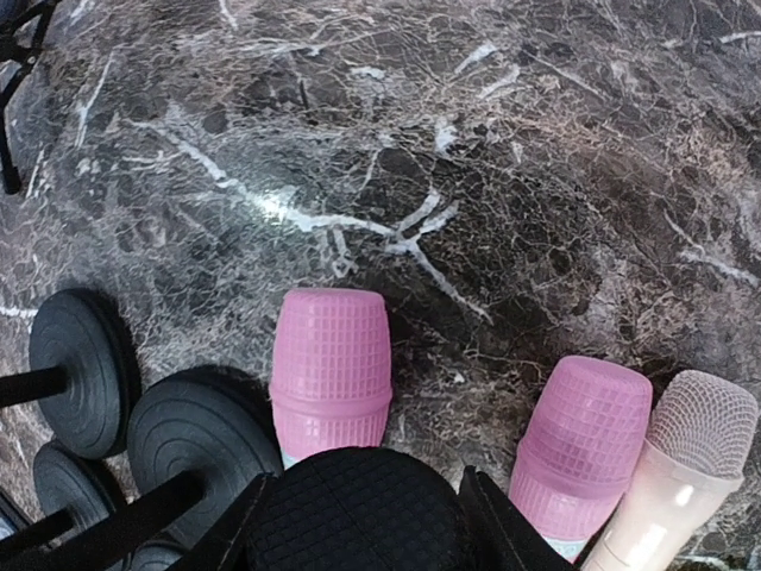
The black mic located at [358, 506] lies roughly 0.021 meters from the fingertips.
